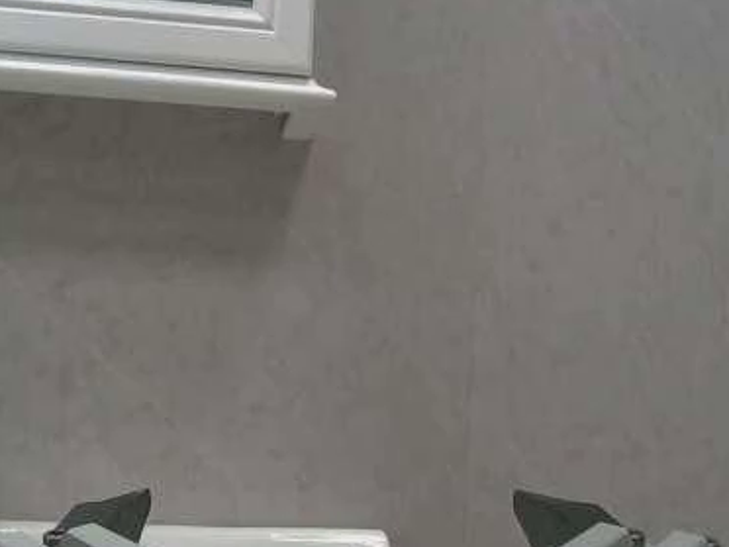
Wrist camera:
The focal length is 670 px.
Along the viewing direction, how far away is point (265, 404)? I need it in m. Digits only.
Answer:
0.624
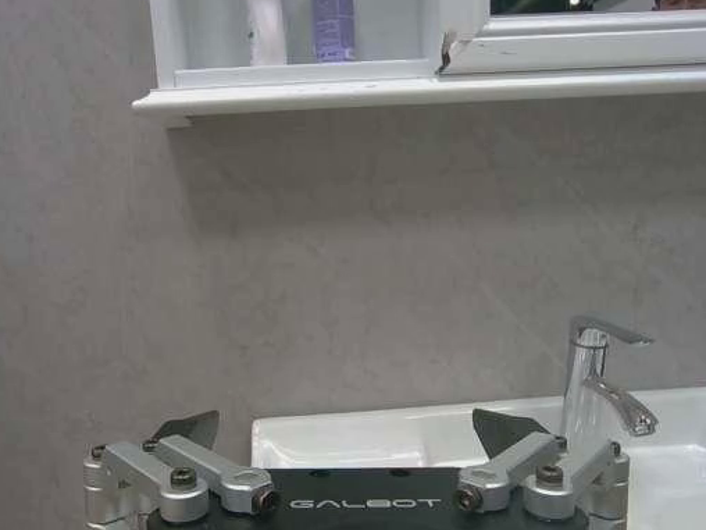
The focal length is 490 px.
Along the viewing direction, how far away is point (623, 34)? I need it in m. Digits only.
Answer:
0.503
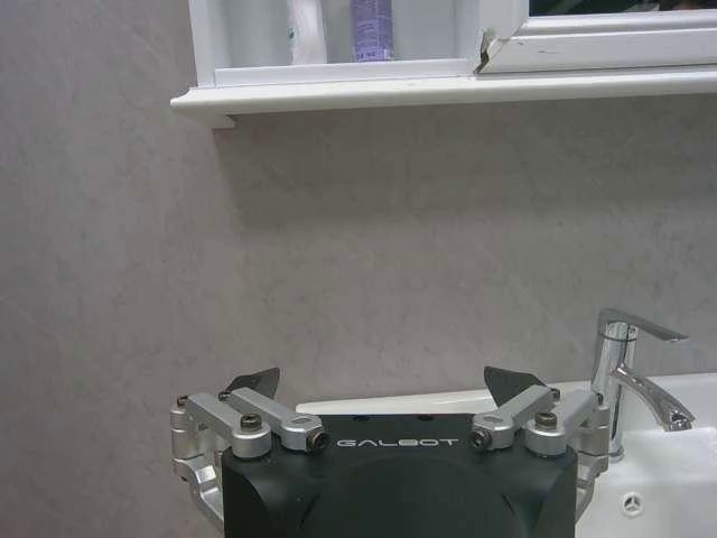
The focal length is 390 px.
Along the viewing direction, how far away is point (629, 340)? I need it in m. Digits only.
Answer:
0.445
